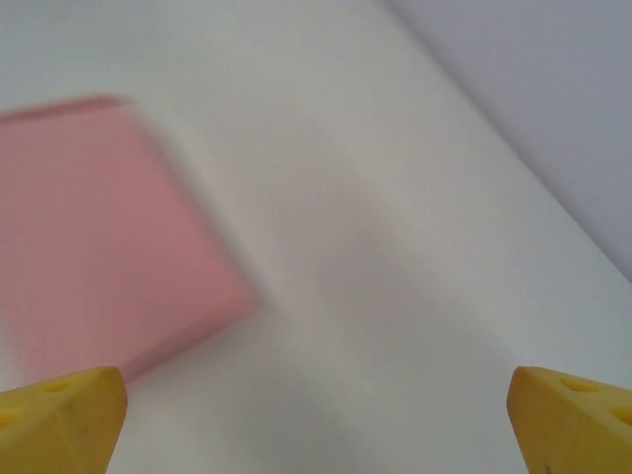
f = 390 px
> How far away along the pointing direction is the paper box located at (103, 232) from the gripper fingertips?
~136 mm
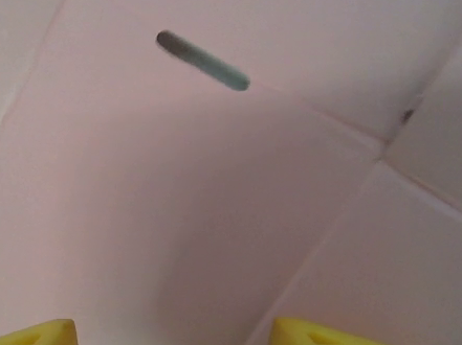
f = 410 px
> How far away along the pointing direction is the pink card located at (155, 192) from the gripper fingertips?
~35 mm
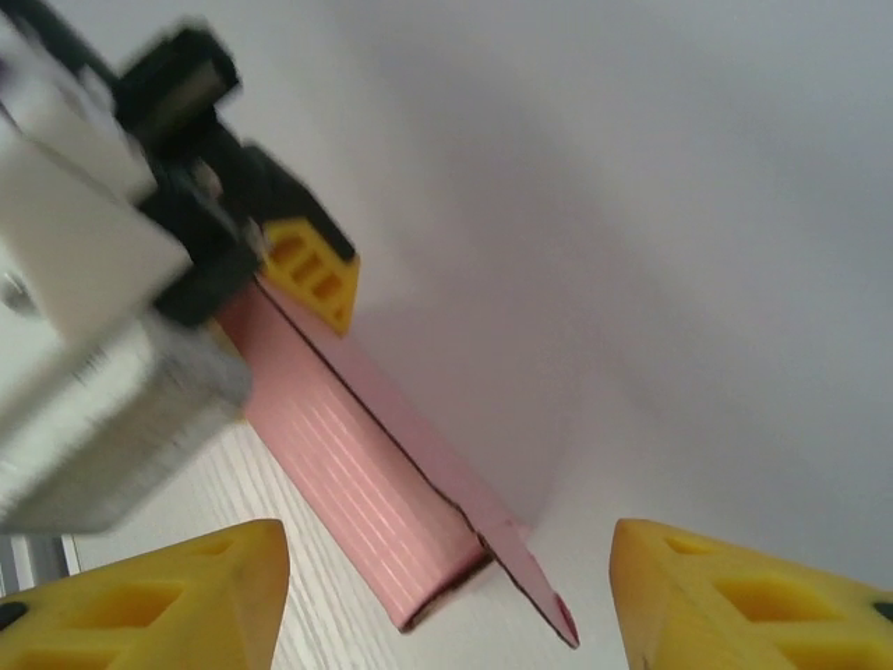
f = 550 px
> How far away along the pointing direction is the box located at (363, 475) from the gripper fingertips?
~52 mm
